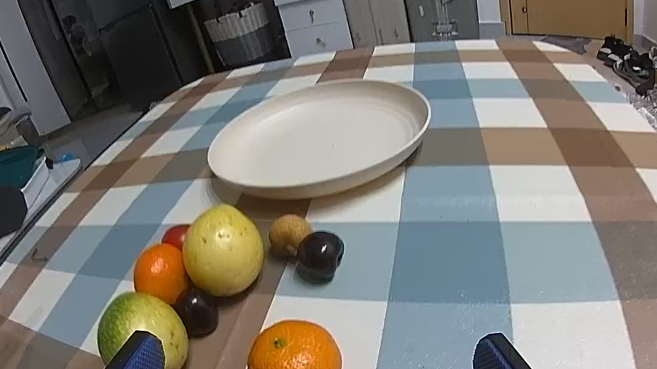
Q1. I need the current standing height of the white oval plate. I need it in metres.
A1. 0.028 m.

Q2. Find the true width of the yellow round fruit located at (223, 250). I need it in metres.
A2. 0.048 m.

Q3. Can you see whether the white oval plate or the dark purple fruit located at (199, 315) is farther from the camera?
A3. The white oval plate.

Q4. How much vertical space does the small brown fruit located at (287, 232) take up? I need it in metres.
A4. 0.023 m.

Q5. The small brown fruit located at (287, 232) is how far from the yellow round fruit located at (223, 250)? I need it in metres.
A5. 0.044 m.

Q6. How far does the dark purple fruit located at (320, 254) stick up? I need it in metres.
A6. 0.022 m.

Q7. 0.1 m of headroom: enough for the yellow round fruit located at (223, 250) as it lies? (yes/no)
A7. Yes.

